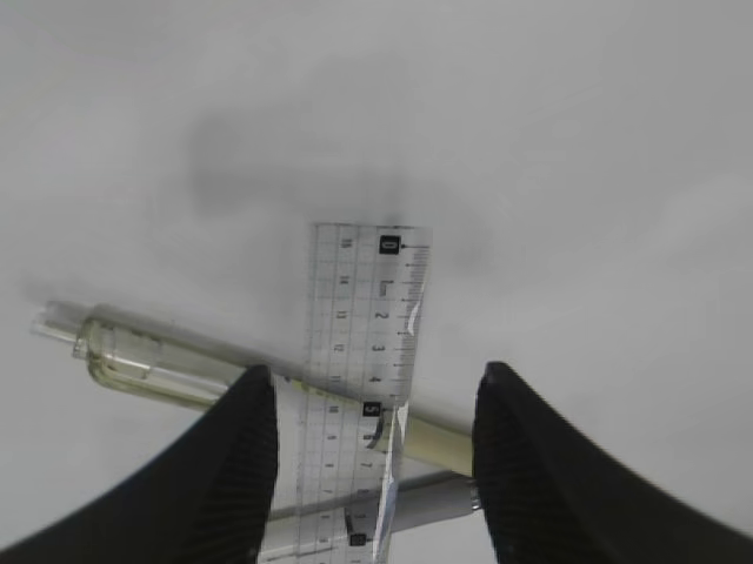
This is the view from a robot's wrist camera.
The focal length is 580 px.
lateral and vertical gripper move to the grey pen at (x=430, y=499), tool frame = 0.7 inches right; 2.9 inches down.
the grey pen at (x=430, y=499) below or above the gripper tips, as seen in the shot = Below.
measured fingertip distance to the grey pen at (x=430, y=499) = 3.3 inches.
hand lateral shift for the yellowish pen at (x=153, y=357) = 2.3 inches left.
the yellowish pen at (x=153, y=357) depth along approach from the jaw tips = 1.2 inches.
